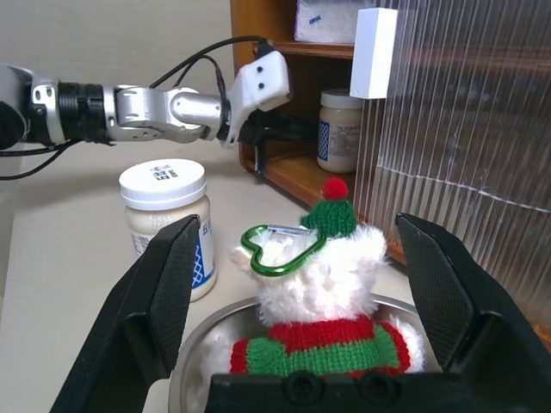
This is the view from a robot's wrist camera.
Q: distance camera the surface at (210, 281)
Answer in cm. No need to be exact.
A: 26 cm
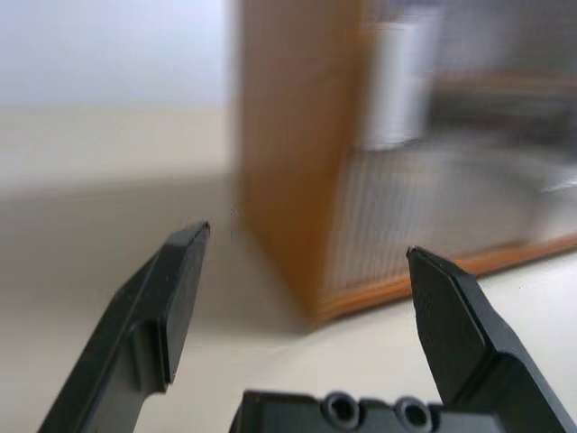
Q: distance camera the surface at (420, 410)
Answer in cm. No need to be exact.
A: 6 cm
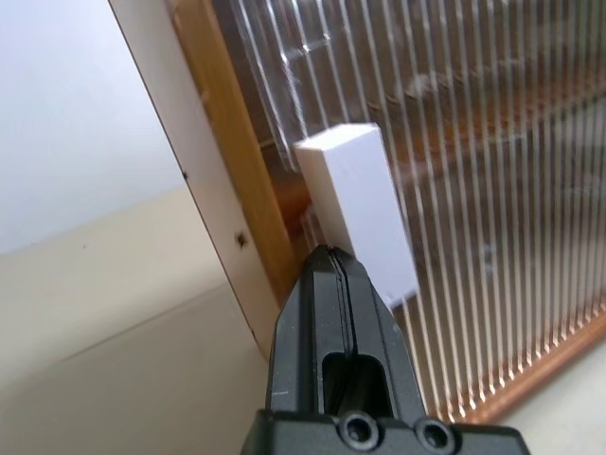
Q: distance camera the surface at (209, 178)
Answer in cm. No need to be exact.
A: 12 cm
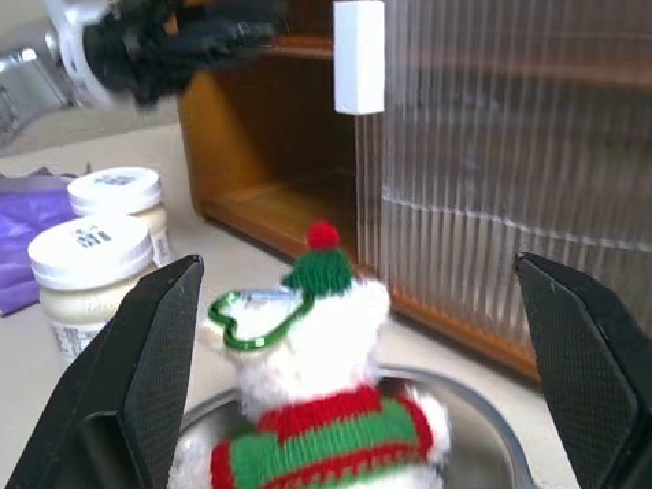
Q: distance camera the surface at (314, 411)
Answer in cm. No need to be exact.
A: 19 cm
